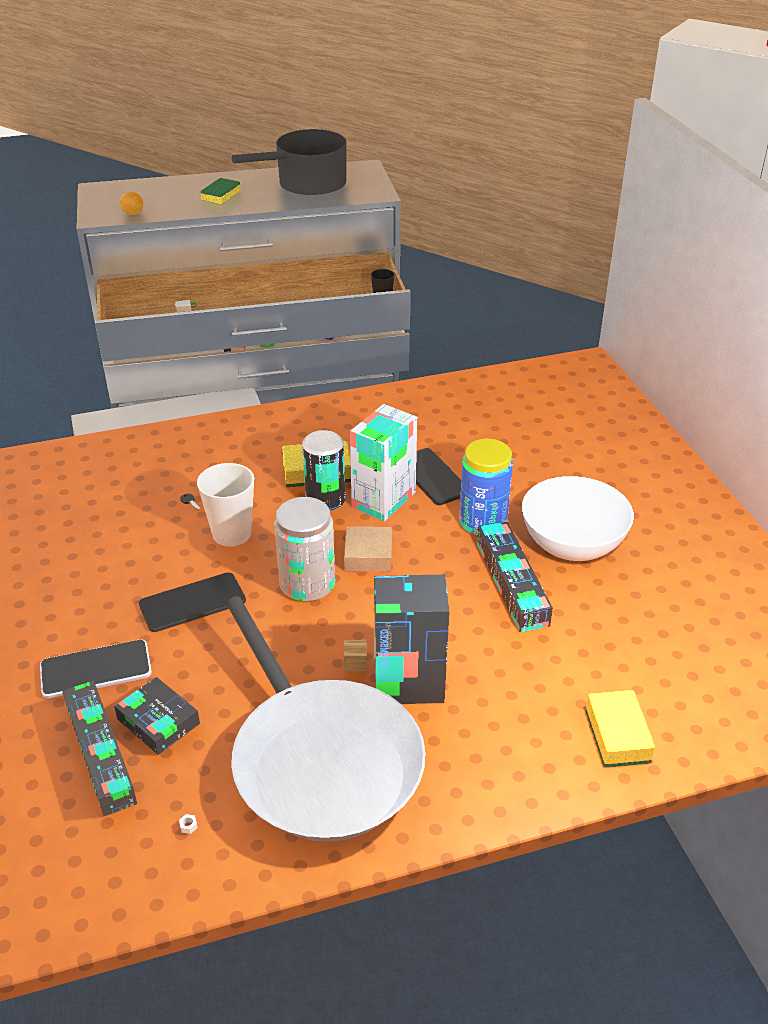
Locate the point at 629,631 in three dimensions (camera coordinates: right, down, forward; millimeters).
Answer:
(355, 173, 1563)

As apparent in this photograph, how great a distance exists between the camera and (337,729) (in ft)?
4.661

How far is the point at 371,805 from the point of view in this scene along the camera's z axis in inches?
52.37

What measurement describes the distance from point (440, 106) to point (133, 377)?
1739 millimetres

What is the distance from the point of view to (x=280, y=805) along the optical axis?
4.364ft

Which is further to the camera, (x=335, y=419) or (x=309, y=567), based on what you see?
(x=335, y=419)

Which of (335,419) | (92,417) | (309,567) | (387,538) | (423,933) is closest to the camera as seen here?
(309,567)

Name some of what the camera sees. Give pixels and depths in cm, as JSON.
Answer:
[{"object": "sponge", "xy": [619, 729], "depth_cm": 138.2}, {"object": "phone", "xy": [436, 478], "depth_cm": 182.5}]

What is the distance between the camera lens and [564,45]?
3.566 m

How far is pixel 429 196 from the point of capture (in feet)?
13.746

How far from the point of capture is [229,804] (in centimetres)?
133.6

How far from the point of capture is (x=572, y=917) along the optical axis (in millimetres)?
2128

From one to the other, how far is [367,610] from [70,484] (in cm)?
58.7

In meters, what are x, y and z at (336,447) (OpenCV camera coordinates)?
(-0.075, -0.101, 1.701)

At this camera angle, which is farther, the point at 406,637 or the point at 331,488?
the point at 331,488

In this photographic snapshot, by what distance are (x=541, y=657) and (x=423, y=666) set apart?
8.04 inches

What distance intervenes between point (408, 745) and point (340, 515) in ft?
1.623

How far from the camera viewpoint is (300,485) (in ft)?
5.969
